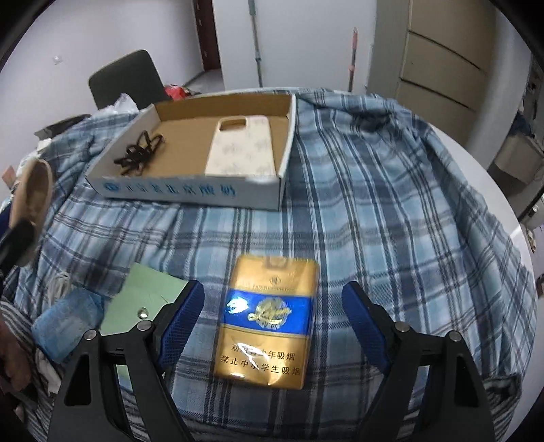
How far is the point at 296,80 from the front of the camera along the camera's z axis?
42.45 inches

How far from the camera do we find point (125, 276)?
15.0 centimetres

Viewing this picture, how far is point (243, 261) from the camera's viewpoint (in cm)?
14.3

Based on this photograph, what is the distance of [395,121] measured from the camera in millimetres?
202

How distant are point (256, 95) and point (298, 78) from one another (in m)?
1.12

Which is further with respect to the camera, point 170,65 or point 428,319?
point 170,65

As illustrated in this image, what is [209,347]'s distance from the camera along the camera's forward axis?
12.1cm

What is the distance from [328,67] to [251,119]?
116.0 cm

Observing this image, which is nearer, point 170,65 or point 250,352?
point 250,352

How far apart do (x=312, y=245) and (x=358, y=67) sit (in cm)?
136.6

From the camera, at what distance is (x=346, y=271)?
145mm

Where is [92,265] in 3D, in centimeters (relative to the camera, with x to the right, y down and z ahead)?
(-18.6, 3.9, 15.6)

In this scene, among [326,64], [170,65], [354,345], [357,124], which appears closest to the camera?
[354,345]

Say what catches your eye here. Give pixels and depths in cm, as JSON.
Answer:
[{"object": "gold pack", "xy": [268, 320], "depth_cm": 11.6}, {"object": "plaid cloth", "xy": [374, 203], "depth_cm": 18.7}]

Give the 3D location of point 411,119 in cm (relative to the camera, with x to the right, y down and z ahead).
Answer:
(18.3, -14.1, 19.9)

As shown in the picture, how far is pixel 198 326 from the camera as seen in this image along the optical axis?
0.425 ft

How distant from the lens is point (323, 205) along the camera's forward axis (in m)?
0.19

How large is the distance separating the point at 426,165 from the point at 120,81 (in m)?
1.17
